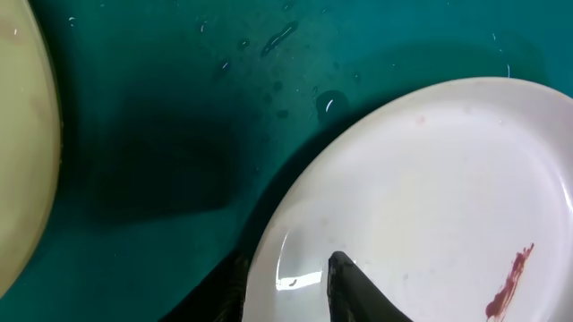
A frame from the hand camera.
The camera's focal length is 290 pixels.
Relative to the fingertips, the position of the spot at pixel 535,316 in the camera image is lower.
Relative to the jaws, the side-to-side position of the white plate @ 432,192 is 6.5 cm to the right.
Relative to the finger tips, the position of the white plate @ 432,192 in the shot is higher.
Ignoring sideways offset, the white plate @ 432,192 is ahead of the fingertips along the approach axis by 3.8 cm.
